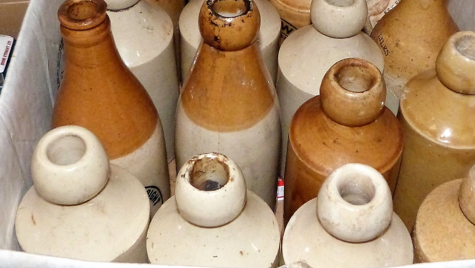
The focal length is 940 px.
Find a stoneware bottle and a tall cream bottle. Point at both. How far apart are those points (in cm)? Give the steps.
Stoneware bottle: pixel (109, 97), depth ~ 57.6 cm
Tall cream bottle: pixel (231, 96), depth ~ 58.0 cm
Gap in the image plane ~ 7.4 cm
Depth gap = 58.0 - 57.6 = 0.4 cm
Straight-line distance = sqrt(gap in the image plane**2 + depth gap**2) = sqrt(7.4**2 + 0.4**2) = 7.4 cm
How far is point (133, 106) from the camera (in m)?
0.590
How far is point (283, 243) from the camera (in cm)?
53.9
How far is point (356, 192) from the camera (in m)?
0.521
